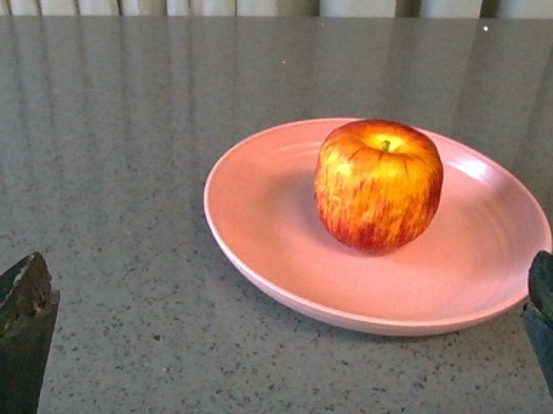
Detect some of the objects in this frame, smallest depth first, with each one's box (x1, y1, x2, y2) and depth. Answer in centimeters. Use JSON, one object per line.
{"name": "red apple", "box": [314, 120, 443, 253], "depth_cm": 28.9}
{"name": "pink plate", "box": [204, 118, 552, 335], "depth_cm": 31.4}

